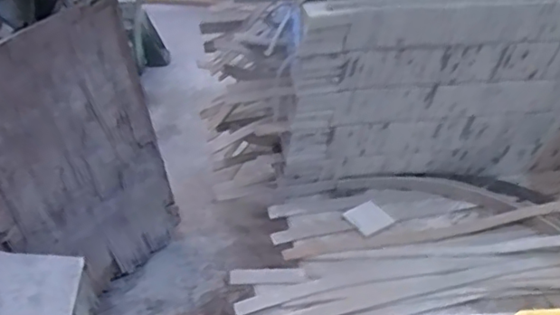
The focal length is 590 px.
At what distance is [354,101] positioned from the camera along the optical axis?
1.538m

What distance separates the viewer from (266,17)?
1628 mm

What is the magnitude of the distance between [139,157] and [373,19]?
0.743 m

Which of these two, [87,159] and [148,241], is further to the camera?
[148,241]

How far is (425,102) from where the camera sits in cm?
156.7

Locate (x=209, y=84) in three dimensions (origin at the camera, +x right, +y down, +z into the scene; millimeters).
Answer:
(-299, -298, 2556)

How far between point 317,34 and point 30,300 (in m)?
0.878

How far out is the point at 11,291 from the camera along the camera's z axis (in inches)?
49.18

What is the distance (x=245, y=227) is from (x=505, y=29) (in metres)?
0.939

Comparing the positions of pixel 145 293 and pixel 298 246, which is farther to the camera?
pixel 145 293

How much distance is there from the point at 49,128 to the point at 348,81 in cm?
73.4

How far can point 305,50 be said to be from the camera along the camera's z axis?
1.442m

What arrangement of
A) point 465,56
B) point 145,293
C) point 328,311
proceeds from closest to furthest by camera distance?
point 328,311
point 465,56
point 145,293

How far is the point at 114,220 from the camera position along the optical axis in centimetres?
165.5

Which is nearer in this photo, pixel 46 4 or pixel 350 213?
pixel 46 4

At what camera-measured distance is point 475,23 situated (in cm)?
144.2

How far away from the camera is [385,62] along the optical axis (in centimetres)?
147.3

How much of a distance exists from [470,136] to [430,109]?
0.540 ft

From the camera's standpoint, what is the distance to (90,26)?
1471 mm

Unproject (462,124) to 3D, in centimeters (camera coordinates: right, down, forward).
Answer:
(49.7, -8.4, 162.6)

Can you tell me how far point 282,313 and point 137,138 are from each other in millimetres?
667

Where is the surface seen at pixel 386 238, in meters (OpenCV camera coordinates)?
(0.281, 0.216, 1.533)

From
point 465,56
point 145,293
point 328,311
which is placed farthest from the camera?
point 145,293
